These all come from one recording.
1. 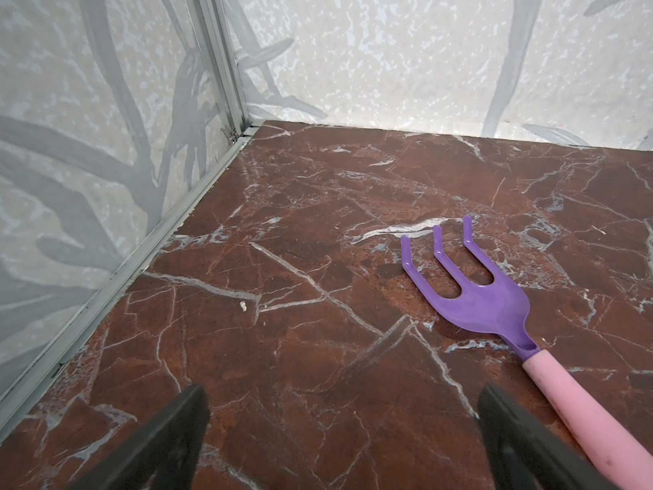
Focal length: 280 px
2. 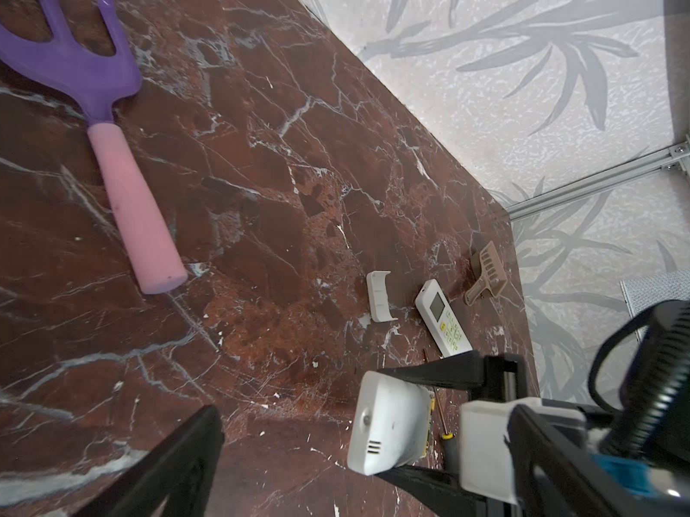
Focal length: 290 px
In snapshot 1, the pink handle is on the right.
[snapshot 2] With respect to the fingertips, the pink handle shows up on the left side of the frame.
